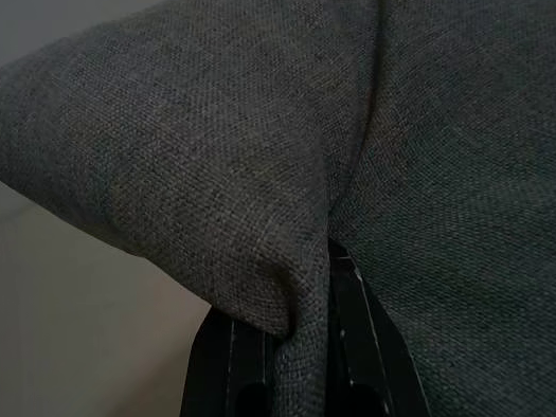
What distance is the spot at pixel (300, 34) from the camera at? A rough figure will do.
10 centimeters, roughly.
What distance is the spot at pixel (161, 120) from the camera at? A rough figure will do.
7 centimeters, roughly.
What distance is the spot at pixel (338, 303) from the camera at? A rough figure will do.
7 centimeters, roughly.
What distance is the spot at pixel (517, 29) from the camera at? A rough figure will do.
11 centimeters, roughly.
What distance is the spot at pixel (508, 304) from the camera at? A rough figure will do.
8 centimeters, roughly.
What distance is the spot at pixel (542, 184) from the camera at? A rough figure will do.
10 centimeters, roughly.
